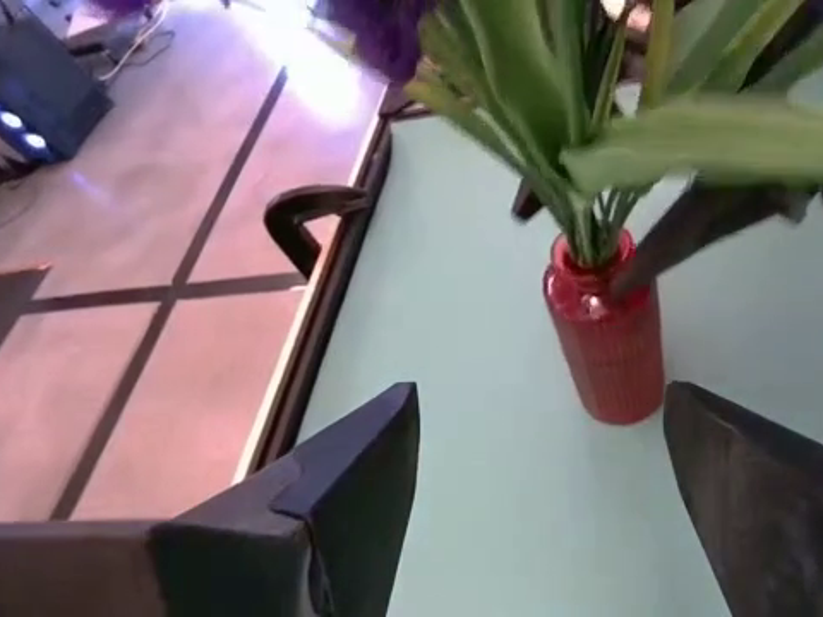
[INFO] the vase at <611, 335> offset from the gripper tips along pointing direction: 5.4 inches
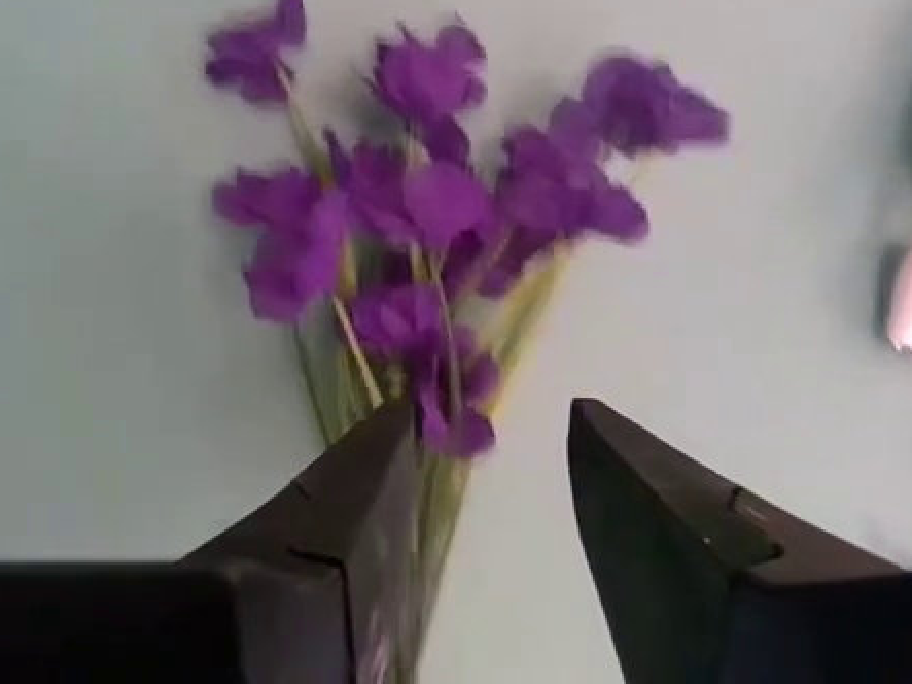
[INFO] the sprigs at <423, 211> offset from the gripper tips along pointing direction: 2.3 inches
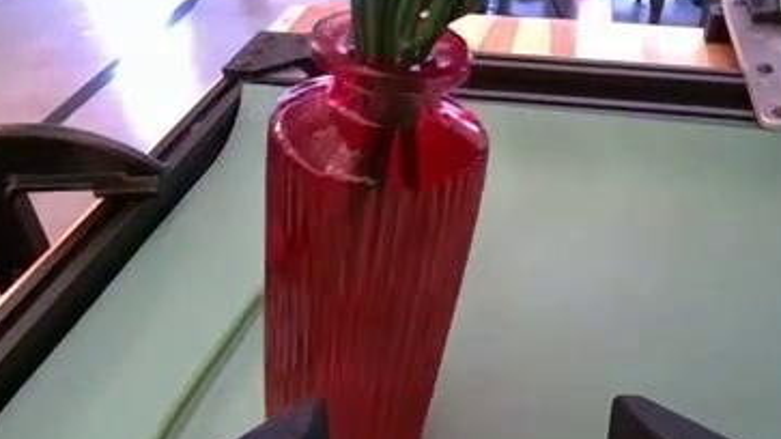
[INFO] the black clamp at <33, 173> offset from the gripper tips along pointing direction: 8.4 inches
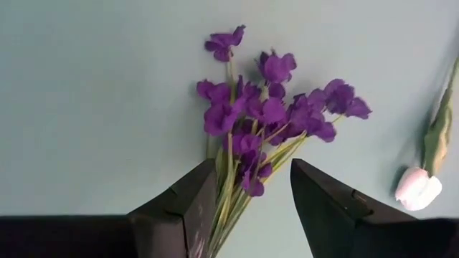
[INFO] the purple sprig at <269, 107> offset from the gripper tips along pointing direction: 2.3 inches
